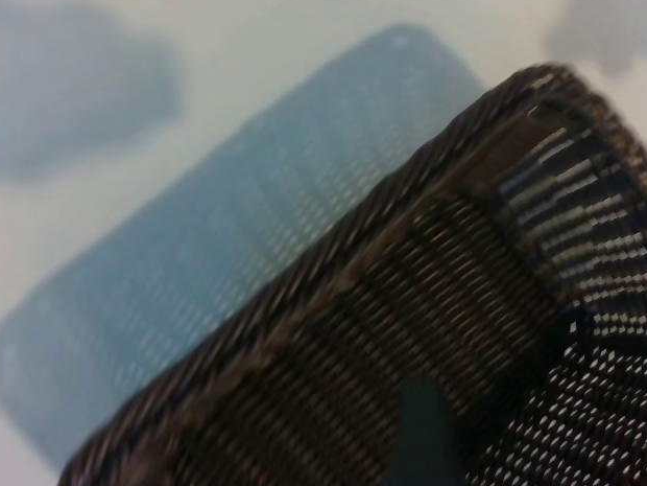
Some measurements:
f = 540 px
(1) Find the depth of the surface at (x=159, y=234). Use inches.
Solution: Its depth is about 7.8in.
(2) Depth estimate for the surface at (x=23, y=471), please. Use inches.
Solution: Its depth is about 7.2in.
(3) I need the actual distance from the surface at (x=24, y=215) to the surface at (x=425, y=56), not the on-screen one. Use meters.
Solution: Roughly 0.174m.
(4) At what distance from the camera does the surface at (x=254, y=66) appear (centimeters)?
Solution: Estimated at 21.2cm.
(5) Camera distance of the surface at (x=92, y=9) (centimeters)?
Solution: The depth is 19.0cm.
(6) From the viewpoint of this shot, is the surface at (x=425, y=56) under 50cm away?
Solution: yes
